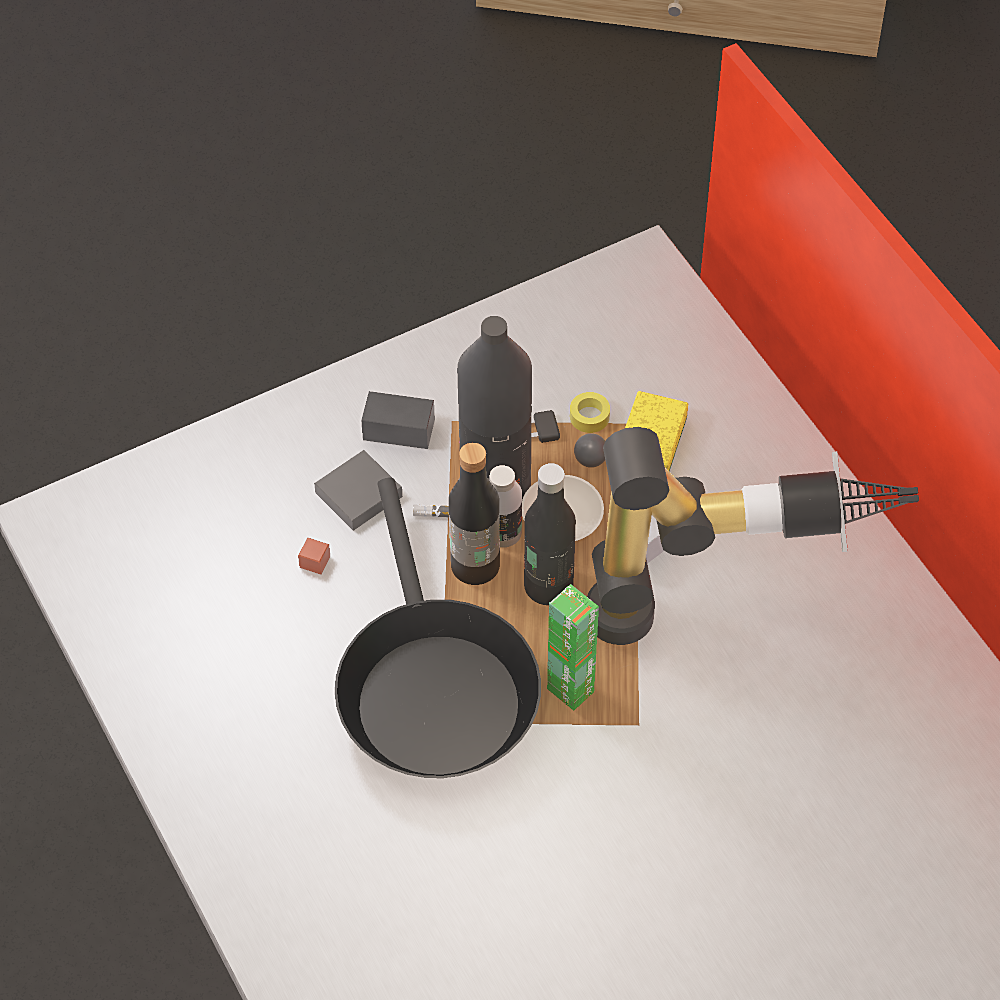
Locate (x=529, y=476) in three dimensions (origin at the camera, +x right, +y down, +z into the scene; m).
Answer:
(0.036, -0.029, 2.929)

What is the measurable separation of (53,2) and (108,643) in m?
2.158

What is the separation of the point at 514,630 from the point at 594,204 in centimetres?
168.0

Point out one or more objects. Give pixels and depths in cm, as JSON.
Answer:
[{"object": "battery", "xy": [431, 510], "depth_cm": 292.4}, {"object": "bottle", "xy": [508, 504], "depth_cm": 283.8}]

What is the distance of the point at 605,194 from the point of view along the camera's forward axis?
4.324 m

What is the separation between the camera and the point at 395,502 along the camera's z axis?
112.78 inches

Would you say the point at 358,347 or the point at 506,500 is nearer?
the point at 506,500

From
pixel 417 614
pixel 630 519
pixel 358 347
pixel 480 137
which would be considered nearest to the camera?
pixel 630 519

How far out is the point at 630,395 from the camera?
3.042m

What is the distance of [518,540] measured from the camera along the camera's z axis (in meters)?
2.914

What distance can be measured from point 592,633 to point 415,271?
5.473 ft

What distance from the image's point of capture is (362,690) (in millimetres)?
2789

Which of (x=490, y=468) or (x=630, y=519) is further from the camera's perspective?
(x=490, y=468)

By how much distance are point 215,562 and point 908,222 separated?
185.2cm

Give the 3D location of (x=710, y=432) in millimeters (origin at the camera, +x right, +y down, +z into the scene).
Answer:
(267, -86, 3008)

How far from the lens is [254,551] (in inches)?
114.46

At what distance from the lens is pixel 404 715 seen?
276.9 centimetres

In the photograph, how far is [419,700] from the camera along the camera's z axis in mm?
2781
